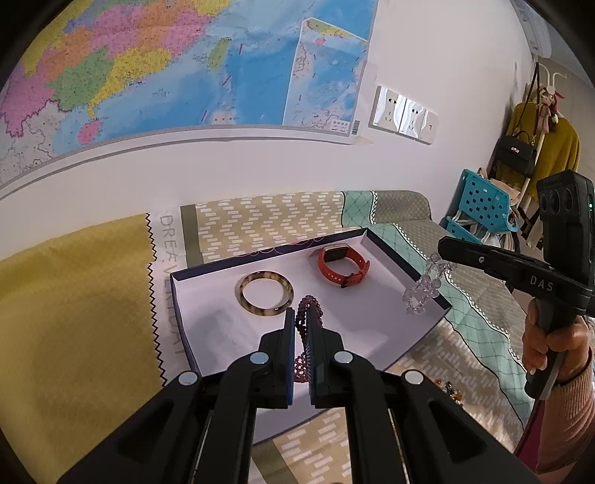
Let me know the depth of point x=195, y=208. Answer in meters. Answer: 0.298 meters
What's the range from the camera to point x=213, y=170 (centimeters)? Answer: 29.6 centimeters
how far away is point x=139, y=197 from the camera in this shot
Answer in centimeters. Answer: 25.7 centimeters
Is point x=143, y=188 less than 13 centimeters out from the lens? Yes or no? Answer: No
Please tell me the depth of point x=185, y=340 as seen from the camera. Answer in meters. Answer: 0.168 meters
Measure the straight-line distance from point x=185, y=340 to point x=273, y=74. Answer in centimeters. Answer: 33.6 centimeters
